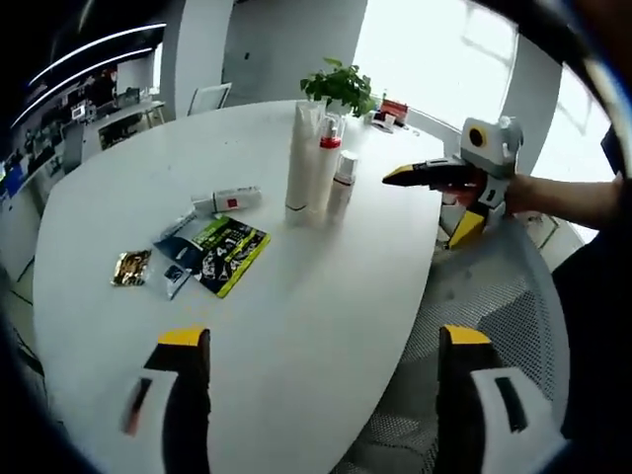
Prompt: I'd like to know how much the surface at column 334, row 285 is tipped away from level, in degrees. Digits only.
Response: 0

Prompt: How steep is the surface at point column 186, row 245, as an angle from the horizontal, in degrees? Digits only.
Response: 2

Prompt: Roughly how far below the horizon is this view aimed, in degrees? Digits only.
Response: 43

